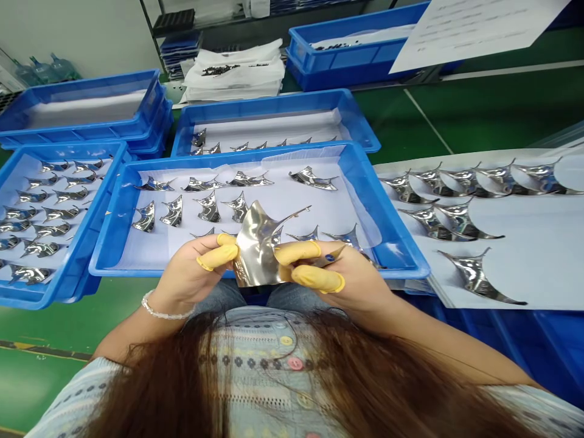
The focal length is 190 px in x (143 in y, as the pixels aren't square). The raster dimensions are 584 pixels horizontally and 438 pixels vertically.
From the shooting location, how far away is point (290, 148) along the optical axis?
1.578 ft

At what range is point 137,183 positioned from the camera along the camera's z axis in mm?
414

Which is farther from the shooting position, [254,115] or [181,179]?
[254,115]

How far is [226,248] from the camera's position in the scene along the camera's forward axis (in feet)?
0.54

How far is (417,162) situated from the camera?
617 millimetres

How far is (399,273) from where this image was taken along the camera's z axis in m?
0.38

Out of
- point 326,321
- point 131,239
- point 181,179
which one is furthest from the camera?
point 181,179

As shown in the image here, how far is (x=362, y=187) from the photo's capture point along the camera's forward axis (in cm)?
48.3

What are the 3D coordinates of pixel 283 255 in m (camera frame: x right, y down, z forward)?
(-0.007, 0.041, 0.171)

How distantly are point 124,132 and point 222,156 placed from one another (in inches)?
12.49

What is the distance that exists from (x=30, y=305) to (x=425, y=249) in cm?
75.6

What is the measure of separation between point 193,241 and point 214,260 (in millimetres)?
51

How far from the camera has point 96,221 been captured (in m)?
0.30

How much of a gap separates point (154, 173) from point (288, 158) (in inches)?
13.68

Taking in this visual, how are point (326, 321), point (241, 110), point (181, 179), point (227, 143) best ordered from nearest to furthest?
point (326, 321)
point (181, 179)
point (227, 143)
point (241, 110)

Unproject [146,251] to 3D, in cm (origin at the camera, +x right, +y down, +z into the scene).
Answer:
(-30.4, 9.9, 33.9)

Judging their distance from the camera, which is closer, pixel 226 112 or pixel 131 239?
pixel 131 239

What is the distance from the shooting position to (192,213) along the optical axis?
0.41 meters

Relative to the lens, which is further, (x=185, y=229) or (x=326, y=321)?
(x=185, y=229)

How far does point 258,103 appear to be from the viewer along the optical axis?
2.277 ft

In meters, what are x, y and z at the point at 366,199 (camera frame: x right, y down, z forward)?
(0.131, -0.051, 0.475)

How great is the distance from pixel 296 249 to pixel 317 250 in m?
0.02

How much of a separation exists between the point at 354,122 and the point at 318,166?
0.923 ft
